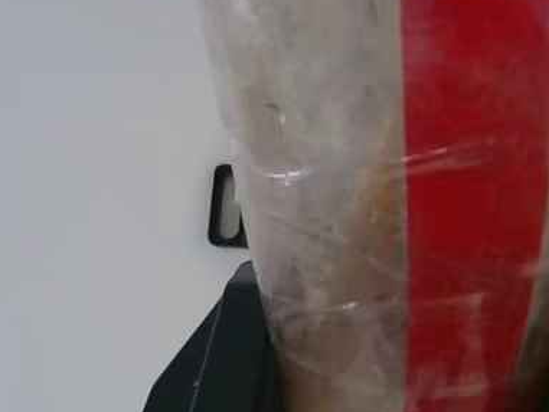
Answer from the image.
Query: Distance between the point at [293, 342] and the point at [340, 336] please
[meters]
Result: 0.007 m
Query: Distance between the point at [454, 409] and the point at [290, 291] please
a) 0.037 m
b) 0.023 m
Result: b)
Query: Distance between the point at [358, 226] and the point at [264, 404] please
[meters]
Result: 0.023 m
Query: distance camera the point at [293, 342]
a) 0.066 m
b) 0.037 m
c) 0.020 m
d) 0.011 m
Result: a)
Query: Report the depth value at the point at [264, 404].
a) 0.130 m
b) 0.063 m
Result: b)
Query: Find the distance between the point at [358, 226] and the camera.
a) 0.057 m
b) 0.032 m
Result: a)
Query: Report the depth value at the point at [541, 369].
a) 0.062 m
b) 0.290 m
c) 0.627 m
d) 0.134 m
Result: a)
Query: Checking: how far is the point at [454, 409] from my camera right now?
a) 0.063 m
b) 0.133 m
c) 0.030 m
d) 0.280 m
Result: a)
